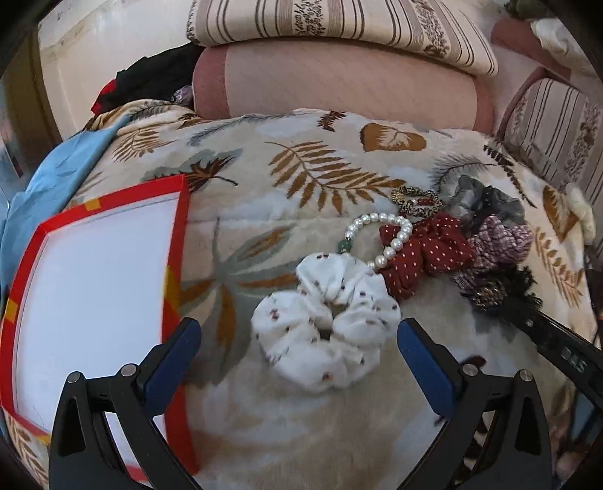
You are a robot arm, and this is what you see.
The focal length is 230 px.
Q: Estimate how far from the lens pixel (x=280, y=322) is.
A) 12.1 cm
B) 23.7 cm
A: A) 12.1 cm
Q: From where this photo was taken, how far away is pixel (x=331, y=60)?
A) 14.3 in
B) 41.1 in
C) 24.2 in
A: A) 14.3 in
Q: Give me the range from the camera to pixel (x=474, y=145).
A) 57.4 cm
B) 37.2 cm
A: B) 37.2 cm
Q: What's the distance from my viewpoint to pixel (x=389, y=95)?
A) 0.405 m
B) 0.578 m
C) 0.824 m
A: A) 0.405 m
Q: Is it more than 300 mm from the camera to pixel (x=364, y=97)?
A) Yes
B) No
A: A) Yes
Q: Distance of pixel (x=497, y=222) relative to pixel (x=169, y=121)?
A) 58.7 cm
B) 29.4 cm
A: A) 58.7 cm
